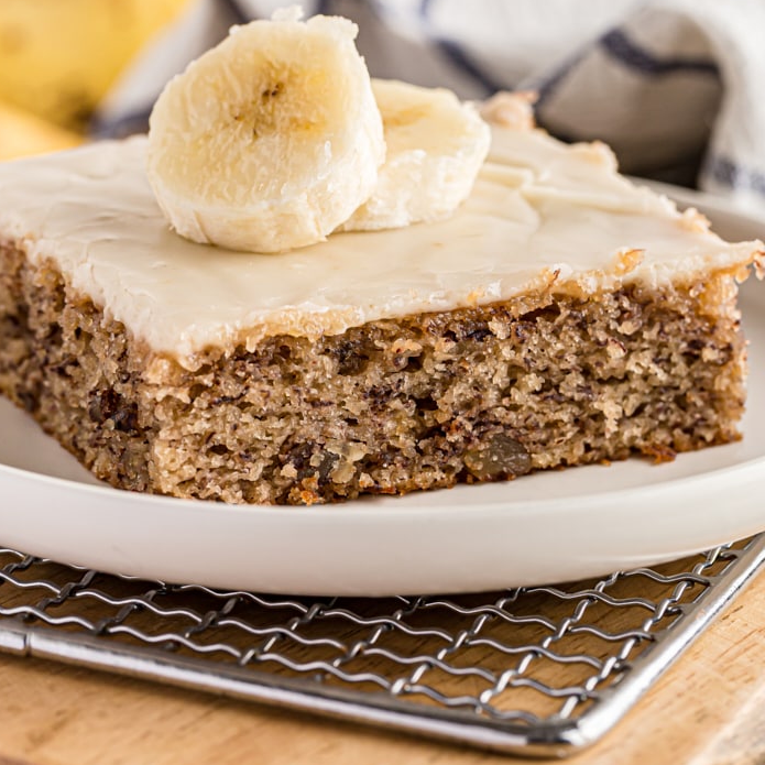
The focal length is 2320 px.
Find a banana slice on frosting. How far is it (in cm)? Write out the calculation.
Location: (269, 137)
Edge pixels: (179, 231), (356, 28)
Size in the image = sqrt((356 - 179)**2 + (231 - 28)**2) = 269 px
True size ~ 3.3 cm
Depth = focal length * true size / size in the image = 2320 * 3.3 / 269 = 28.5 cm
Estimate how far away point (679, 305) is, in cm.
28.6
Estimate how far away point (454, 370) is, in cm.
28.3
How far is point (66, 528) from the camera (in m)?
0.253
